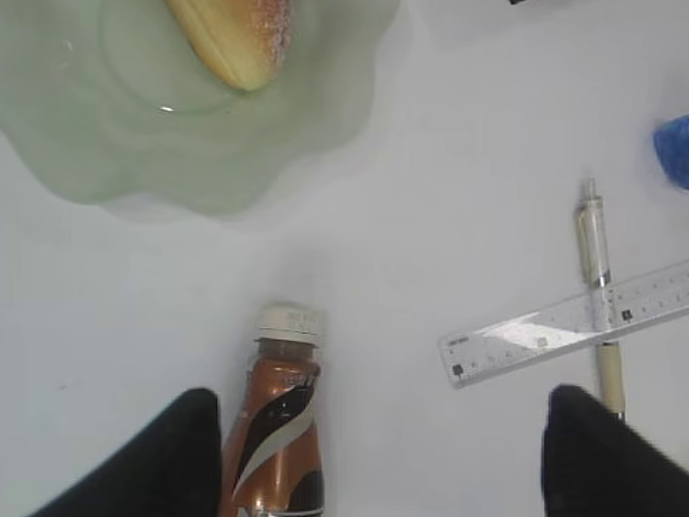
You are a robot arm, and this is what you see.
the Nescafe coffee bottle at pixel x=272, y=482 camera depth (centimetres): 32.9
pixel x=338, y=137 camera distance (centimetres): 36.0
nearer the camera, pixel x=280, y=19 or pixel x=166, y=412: pixel x=166, y=412
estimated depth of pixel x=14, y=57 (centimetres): 35.2
